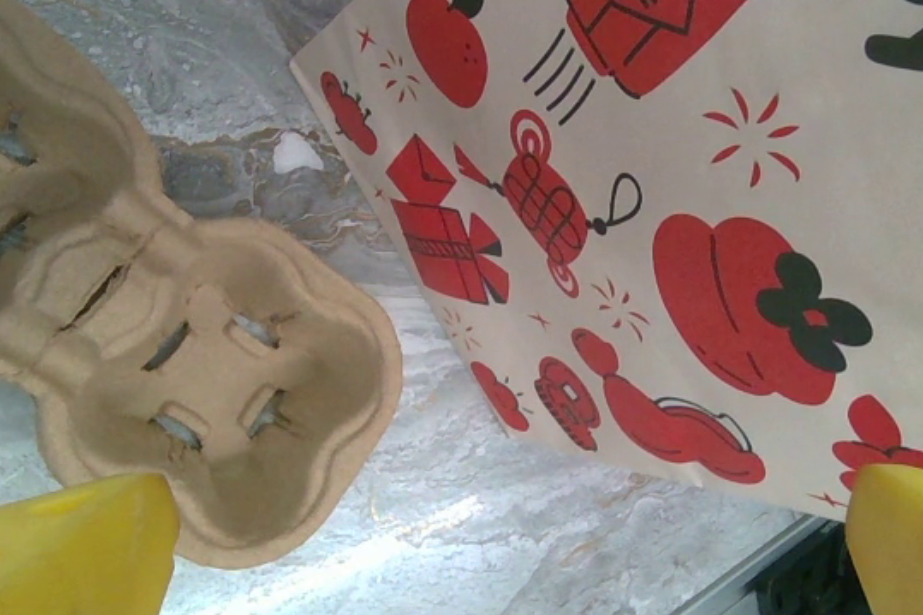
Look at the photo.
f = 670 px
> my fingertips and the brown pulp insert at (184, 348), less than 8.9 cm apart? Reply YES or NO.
NO
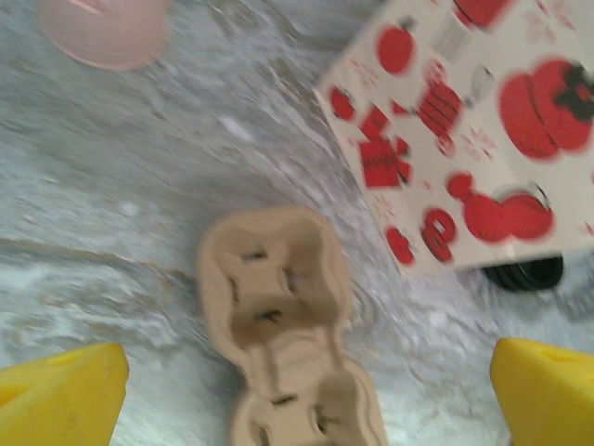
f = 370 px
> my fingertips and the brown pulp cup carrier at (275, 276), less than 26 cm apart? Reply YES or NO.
YES
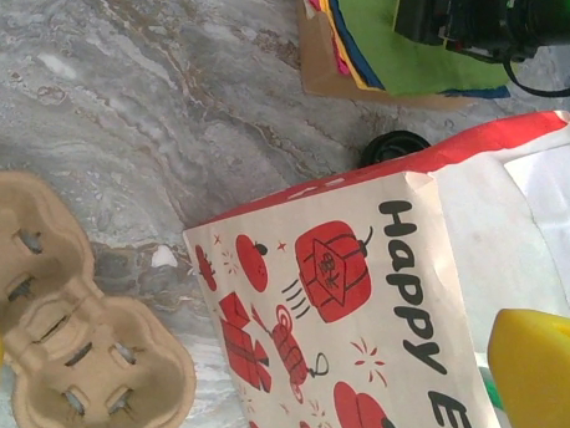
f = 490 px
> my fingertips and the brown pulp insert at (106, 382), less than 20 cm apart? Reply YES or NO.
NO
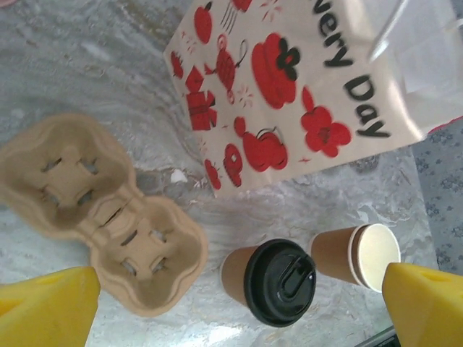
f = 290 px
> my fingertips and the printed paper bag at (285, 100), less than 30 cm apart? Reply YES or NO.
YES
